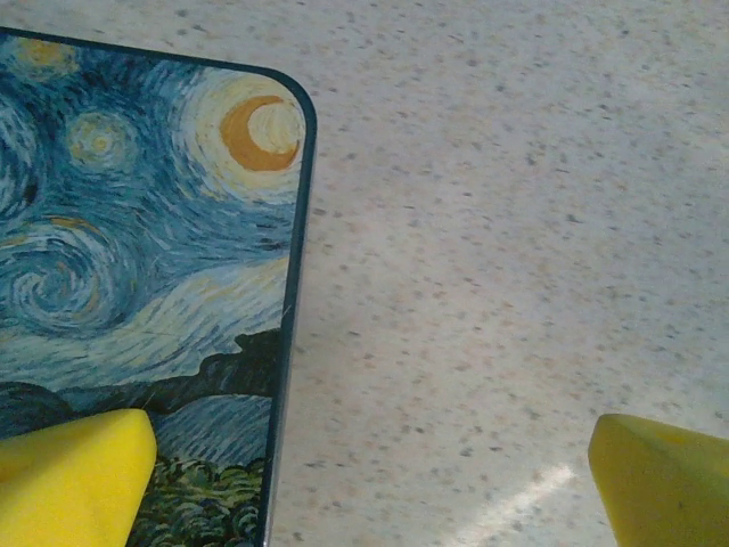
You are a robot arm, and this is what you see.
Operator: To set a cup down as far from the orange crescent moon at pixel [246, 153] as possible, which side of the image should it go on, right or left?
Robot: Right.
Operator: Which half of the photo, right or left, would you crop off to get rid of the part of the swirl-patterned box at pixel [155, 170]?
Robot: Left.
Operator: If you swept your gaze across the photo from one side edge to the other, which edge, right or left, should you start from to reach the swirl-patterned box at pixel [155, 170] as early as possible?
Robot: Left.
